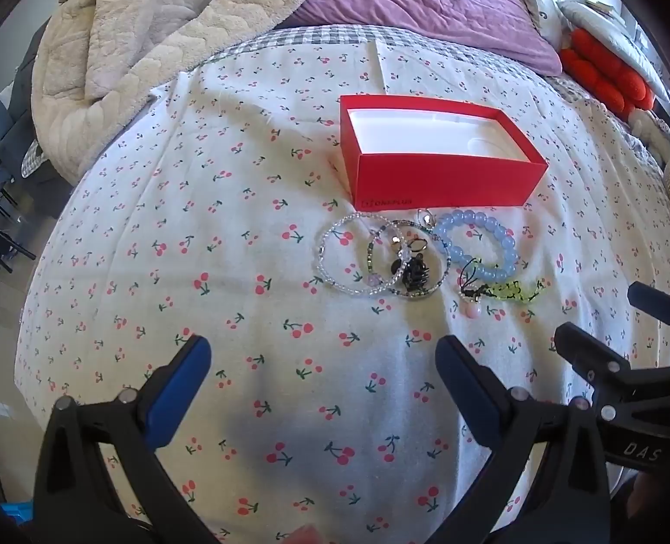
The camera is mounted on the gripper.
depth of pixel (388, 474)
12.3 centimetres
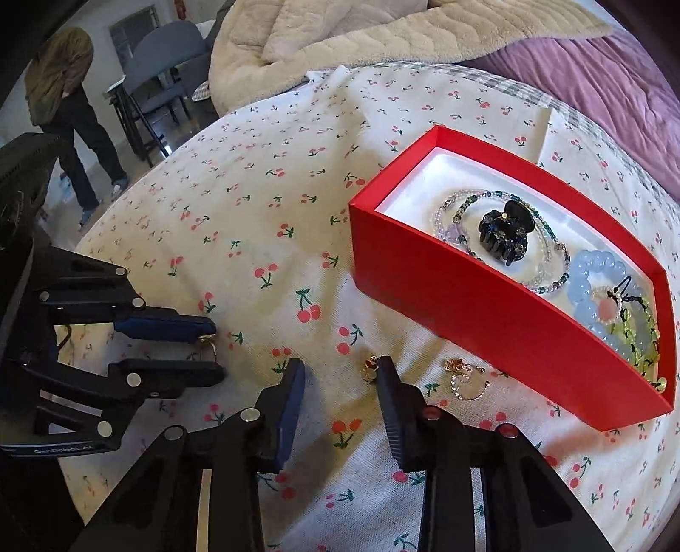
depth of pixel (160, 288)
15.2 centimetres
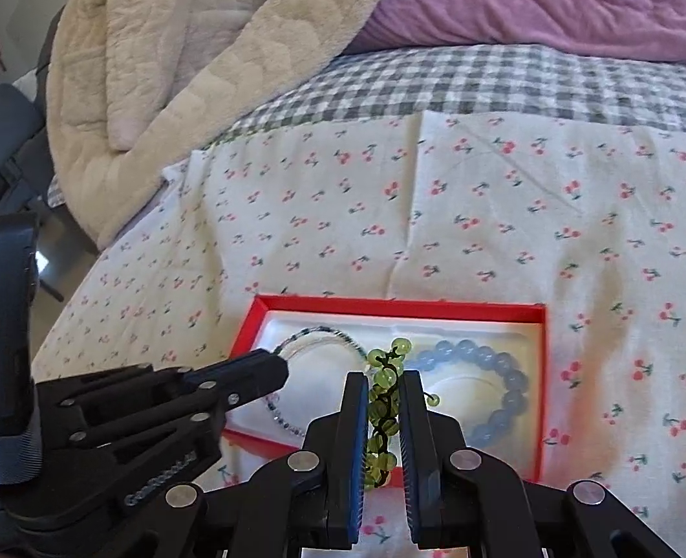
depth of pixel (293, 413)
21.7 centimetres
